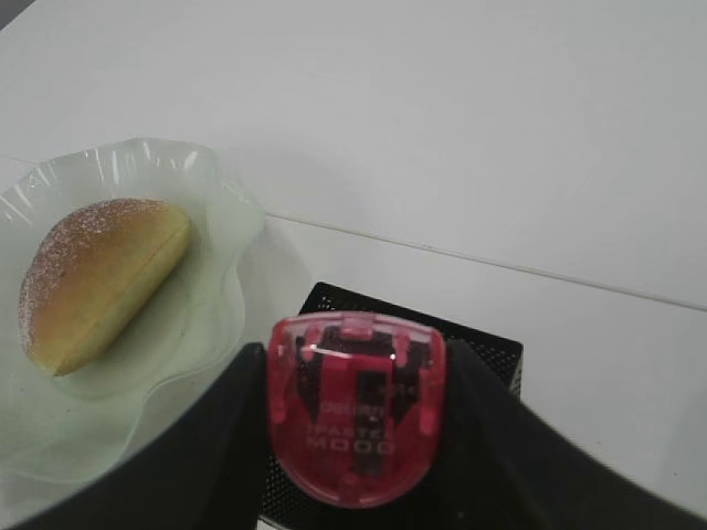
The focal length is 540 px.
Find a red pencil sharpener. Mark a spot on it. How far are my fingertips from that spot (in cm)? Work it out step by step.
Where the fingertips would meet: pixel (350, 357), depth ≈ 12.1 cm
Red pencil sharpener: pixel (356, 419), depth ≈ 10.7 cm
Ahead = object depth - fingertip depth = 10.7 - 12.1 = -1.4 cm
Right of the fingertips ≈ 0.1 cm
Down from the fingertips ≈ 0.9 cm
Total distance = √(ahead² + right² + down²) = √((-1.4)² + 0.1² + 0.9²) = 1.7 cm
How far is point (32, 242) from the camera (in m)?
0.361
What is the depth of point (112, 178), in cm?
36.7
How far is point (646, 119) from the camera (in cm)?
34.3
